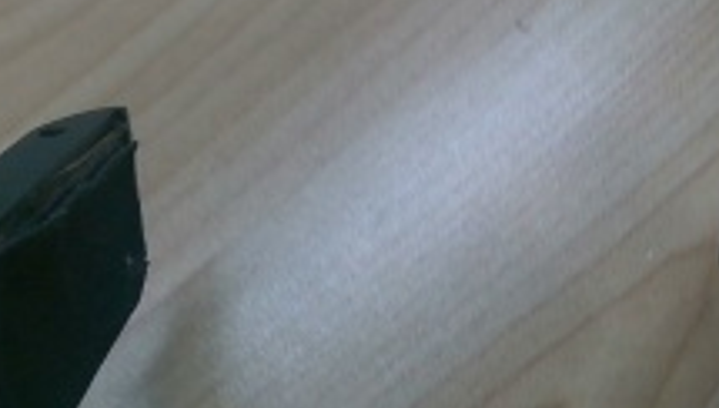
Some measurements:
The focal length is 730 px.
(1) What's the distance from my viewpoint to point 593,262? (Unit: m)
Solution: 0.123 m
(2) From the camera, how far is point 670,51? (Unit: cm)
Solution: 14.1 cm
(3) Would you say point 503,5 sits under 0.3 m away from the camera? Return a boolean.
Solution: True
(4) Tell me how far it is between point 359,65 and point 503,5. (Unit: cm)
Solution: 3.3 cm
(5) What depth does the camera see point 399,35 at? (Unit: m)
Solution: 0.143 m
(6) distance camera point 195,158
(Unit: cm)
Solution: 13.2 cm
